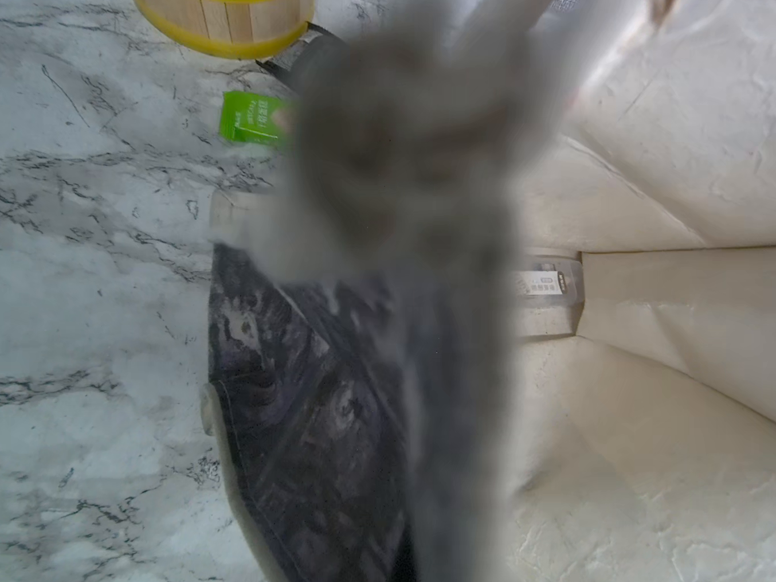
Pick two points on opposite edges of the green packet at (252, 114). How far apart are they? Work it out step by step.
Real span: about 4.2 cm
Edge pixels: (250, 142), (255, 93)
Apparent span = sqrt((255 - 250)^2 + (142 - 93)^2) = 49 px
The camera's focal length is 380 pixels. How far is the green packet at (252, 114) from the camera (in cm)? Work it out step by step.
Depth = focal length * real span / apparent span = 380 * 4.2 / 49 = 32.6 cm
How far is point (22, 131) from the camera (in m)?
0.280
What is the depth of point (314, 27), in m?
0.368
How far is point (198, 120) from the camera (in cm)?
32.3
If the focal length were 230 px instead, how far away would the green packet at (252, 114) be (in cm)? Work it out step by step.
Depth = focal length * real span / apparent span = 230 * 4.2 / 49 = 19.7 cm
